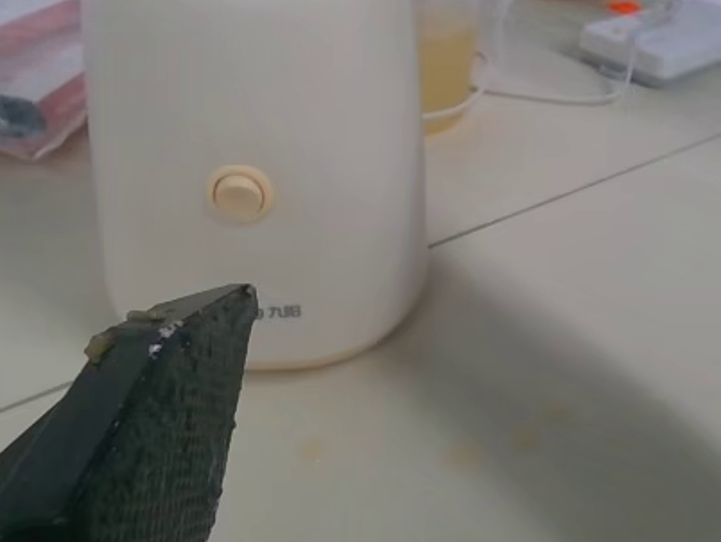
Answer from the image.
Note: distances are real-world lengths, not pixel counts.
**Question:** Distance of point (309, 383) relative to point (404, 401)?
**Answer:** 3.7 cm

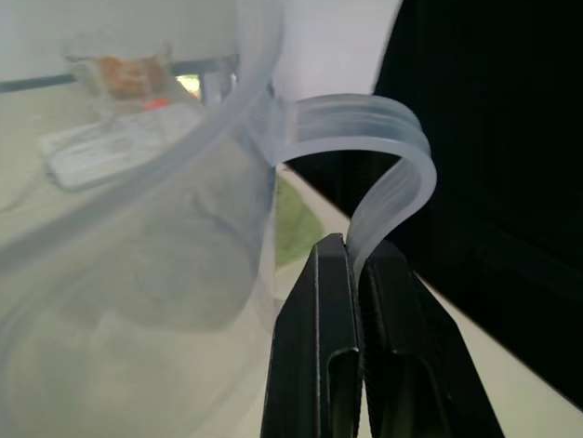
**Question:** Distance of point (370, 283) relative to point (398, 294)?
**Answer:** 0.5 cm

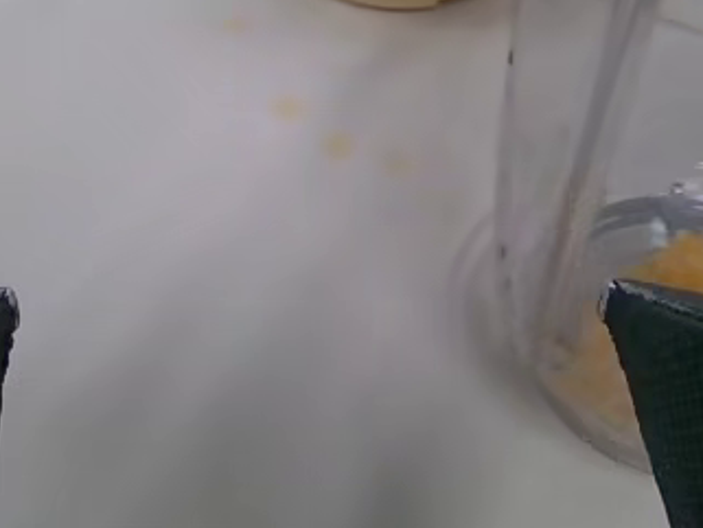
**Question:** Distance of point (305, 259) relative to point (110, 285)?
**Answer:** 5.7 cm

